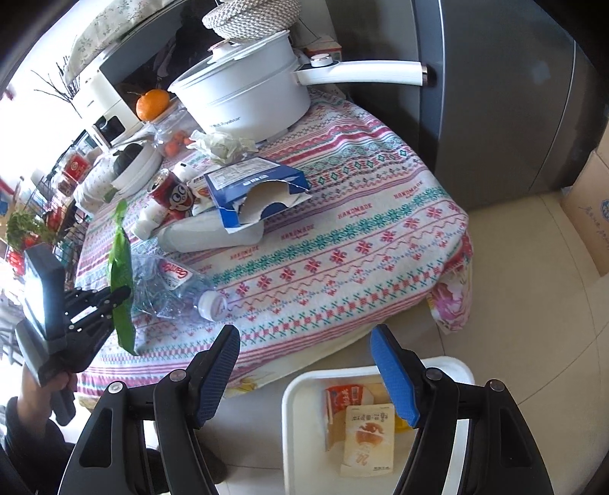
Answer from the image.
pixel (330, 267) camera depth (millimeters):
239
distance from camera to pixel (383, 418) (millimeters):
351
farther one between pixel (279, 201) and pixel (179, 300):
pixel (179, 300)
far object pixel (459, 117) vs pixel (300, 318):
pixel (459, 117)
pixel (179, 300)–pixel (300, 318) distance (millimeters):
150
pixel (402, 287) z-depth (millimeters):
207
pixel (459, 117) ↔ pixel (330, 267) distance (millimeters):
328
